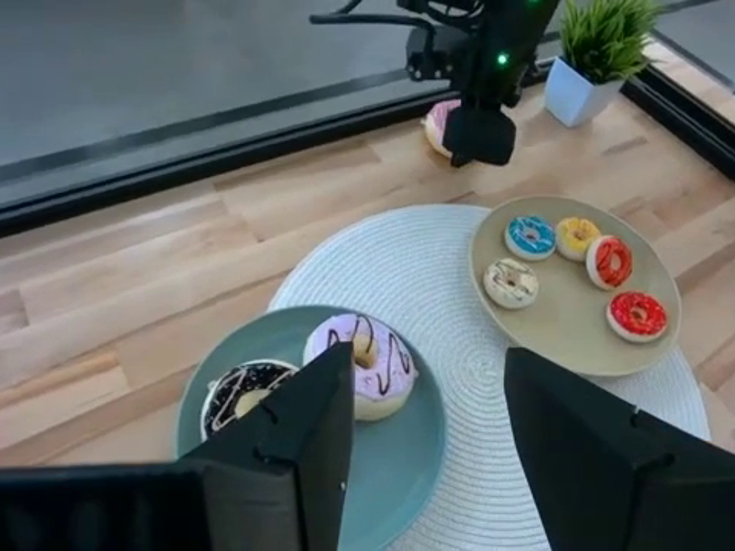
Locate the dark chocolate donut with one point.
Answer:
(245, 395)

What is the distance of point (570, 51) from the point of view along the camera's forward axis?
554mm

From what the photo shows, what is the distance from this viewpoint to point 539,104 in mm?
628

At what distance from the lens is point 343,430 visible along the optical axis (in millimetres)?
91

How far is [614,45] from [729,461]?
1.909 ft

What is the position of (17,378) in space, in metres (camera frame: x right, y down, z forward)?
(-0.245, 0.073, 0.357)

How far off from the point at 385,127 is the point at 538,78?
0.790 feet

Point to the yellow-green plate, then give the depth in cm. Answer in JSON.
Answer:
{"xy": [571, 345], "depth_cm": 41.8}

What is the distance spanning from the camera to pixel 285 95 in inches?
61.56

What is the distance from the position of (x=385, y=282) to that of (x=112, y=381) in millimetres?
225

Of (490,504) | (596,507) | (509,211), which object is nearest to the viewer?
(596,507)

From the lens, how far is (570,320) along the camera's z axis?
0.434 meters

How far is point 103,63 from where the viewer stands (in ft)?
4.714

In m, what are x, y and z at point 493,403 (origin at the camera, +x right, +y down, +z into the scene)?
(0.100, 0.101, 0.386)

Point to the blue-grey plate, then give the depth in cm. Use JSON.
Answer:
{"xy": [418, 459], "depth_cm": 35.1}

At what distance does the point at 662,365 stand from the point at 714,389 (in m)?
0.049

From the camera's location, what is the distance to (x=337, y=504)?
8.8 cm

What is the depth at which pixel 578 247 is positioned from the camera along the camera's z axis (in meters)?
0.459

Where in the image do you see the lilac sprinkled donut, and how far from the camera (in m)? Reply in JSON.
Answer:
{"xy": [365, 360], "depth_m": 0.344}

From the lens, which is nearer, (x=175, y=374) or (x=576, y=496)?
(x=576, y=496)
